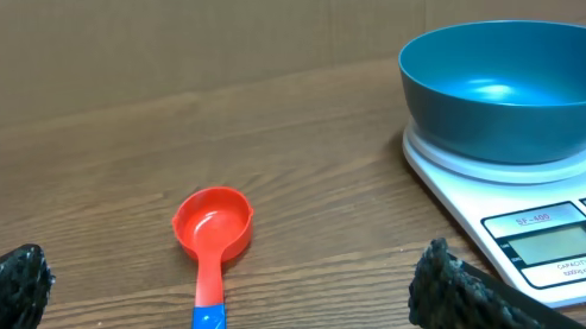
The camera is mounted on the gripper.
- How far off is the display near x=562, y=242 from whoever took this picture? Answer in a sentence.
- Its depth is about 24.9 cm.
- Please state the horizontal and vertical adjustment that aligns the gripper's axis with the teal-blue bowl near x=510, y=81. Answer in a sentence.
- Move the gripper 26.2 cm right and 4.7 cm down.
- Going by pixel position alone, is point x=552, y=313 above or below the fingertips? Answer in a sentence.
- In the frame, point x=552, y=313 is below the fingertips.
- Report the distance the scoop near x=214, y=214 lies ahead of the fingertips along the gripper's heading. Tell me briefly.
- 19.7 cm or so.
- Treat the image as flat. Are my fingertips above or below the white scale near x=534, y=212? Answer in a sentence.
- The fingertips appear below the white scale near x=534, y=212 in the image.
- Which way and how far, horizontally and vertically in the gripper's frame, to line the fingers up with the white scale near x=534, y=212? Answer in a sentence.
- In the gripper's own frame, pointing the fingers straight at the white scale near x=534, y=212 calls for a shift of 21.0 cm right and 9.9 cm down.
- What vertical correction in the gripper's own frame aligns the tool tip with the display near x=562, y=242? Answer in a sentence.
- In the end effector's frame, the vertical correction needed to align with the display near x=562, y=242 is 10.3 cm down.
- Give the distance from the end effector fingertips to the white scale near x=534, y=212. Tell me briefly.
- 27.5 cm away.
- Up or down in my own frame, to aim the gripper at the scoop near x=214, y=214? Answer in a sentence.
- For pointing at the scoop near x=214, y=214, the required vertical shift in the gripper's frame is down.
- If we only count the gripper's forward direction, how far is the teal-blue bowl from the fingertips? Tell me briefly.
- Approx. 28.1 cm.
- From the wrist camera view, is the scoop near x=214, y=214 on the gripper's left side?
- yes
